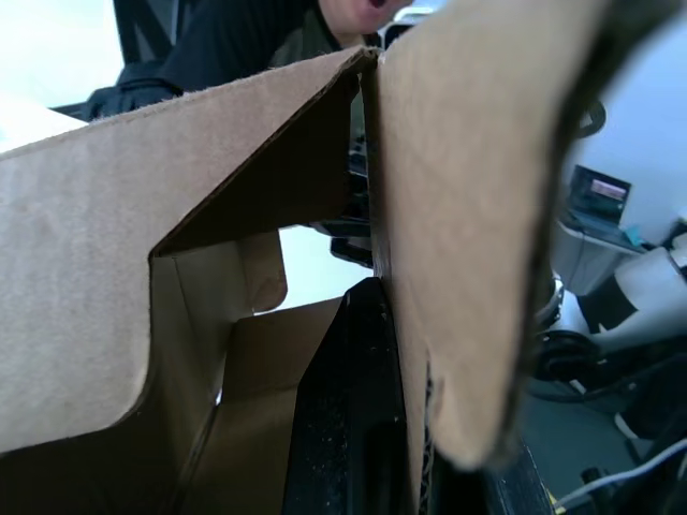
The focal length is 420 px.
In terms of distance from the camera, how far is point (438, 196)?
0.05m

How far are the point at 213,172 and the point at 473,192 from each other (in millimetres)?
30

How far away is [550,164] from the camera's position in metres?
0.03

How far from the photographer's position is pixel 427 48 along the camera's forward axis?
53 mm

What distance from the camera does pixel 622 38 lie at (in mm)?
31

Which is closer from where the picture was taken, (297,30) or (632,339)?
(632,339)

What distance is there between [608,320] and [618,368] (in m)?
0.04

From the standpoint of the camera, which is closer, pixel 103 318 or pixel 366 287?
pixel 103 318

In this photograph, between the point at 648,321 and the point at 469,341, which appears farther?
the point at 648,321

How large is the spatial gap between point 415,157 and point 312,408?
0.126 feet

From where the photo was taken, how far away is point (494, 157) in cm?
3.9

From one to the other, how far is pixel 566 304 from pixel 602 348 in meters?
0.04

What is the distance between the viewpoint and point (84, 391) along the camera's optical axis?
4.8cm

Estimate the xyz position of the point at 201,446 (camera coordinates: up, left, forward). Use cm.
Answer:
(-5.3, 3.9, 11.5)

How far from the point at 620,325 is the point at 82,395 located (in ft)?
1.12

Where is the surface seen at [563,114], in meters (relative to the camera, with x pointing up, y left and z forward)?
(0.011, -0.017, 0.033)

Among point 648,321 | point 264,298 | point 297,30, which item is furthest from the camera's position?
point 297,30

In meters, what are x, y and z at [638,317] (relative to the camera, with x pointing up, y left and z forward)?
(-0.043, -0.207, 0.292)

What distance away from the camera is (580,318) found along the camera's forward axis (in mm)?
314

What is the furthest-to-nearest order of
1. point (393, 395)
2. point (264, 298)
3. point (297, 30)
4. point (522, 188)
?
1. point (297, 30)
2. point (264, 298)
3. point (393, 395)
4. point (522, 188)

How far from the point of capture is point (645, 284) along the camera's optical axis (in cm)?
32.3

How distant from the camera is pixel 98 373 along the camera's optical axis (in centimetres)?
4.8

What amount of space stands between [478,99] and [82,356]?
52 mm
